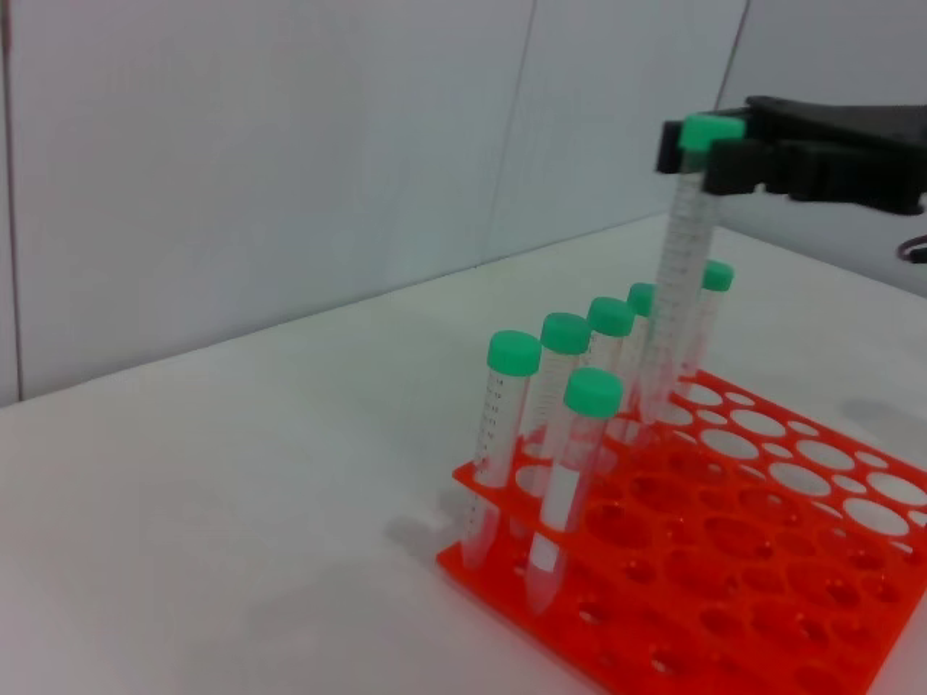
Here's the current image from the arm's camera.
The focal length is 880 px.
The width of the green cap at (594, 390) is 1.9 centimetres.
The test tube at (513, 358) is at a depth of 33.6 centimetres.
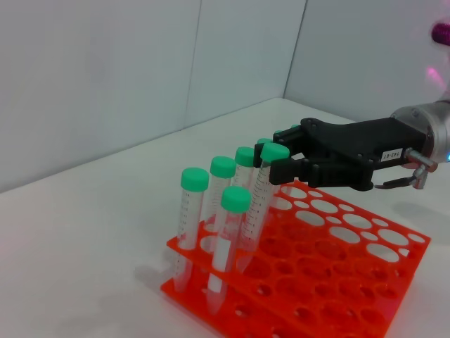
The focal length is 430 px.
The green cap at (194, 177) is at a depth of 30.5 centimetres.
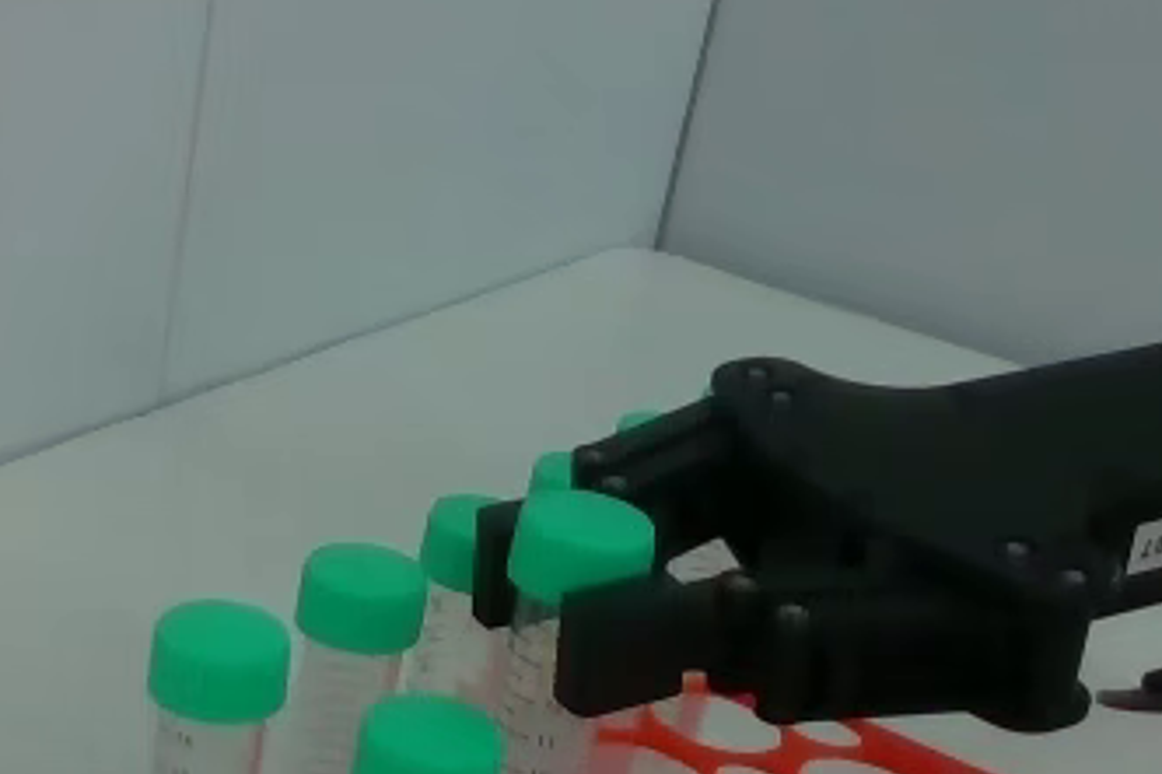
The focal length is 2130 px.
The test tube at (425, 772) is at a depth of 28.8 centimetres.
